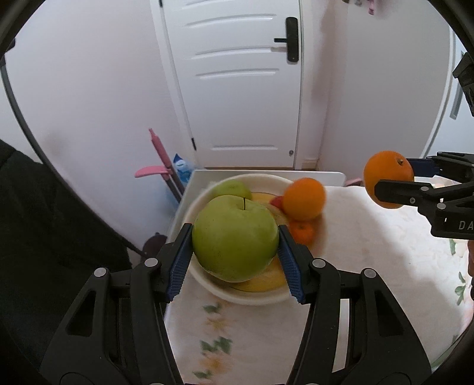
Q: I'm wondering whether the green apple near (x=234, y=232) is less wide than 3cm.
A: no
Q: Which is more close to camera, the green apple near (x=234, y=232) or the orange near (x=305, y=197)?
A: the green apple
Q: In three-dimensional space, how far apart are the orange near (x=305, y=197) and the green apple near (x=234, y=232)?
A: 14.9cm
